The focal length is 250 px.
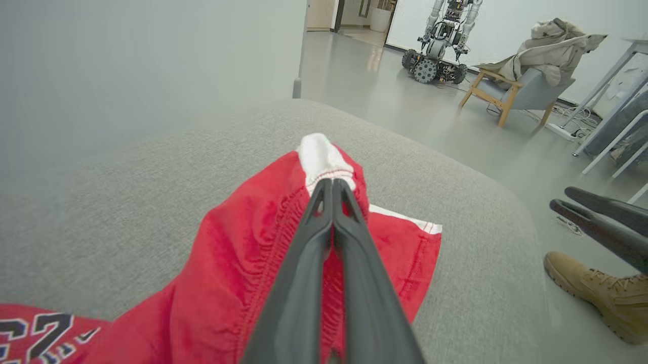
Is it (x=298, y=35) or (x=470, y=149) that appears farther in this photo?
(x=470, y=149)

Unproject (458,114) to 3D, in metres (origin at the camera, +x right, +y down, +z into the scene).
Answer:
(1.017, -0.454, 1.853)

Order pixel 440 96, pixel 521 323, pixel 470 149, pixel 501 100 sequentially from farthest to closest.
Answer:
1. pixel 440 96
2. pixel 501 100
3. pixel 470 149
4. pixel 521 323

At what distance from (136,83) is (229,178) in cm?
47.8

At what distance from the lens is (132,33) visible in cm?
49.3

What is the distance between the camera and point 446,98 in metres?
2.127

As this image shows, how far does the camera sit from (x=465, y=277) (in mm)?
225

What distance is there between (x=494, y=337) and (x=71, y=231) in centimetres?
34.0

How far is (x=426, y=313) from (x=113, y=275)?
0.225m

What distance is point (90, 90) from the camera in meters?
0.475

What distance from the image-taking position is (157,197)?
0.221 metres

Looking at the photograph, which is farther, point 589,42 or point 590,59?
point 590,59

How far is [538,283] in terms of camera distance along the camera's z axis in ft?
0.819

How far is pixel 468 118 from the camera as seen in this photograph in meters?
1.809

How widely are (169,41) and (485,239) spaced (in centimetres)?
72.3

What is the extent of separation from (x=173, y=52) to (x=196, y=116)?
18.0 centimetres

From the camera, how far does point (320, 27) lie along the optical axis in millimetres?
3774

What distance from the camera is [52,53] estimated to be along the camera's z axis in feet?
1.322

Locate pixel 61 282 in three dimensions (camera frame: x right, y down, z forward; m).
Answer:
(-0.169, 0.070, 0.148)

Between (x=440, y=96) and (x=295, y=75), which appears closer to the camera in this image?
(x=295, y=75)

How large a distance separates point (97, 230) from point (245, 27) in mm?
721

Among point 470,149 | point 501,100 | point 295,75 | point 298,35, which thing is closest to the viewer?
point 298,35

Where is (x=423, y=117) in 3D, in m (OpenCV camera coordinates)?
(0.695, -0.396, 1.711)
